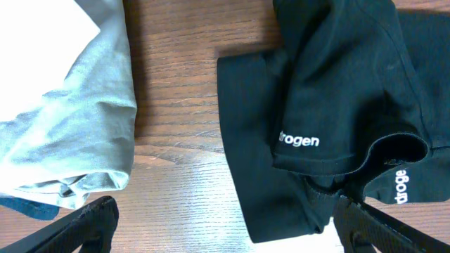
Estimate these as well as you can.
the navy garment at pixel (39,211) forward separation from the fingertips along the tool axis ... 4 inches
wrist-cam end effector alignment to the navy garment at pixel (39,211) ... left 8 inches, then down 5 inches
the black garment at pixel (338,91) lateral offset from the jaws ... right 4 inches
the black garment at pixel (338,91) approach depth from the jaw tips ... 4 inches
